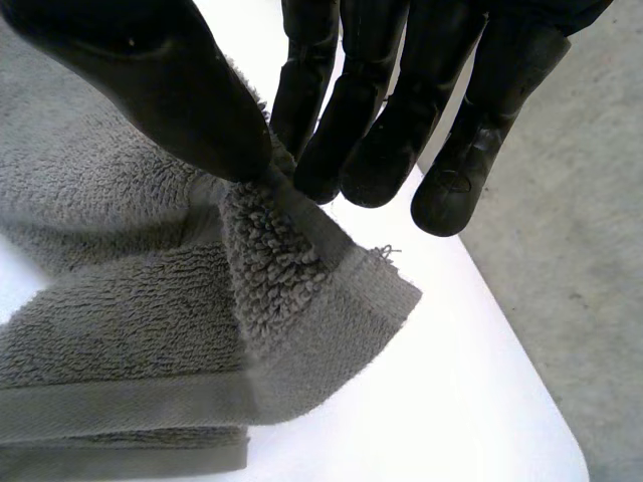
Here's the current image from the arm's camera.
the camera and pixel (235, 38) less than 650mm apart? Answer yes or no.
Yes.
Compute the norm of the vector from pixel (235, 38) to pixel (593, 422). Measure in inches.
Approx. 29.1in.
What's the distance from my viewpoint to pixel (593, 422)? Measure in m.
Approx. 0.575m.
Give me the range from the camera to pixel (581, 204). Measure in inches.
Approx. 21.5in.
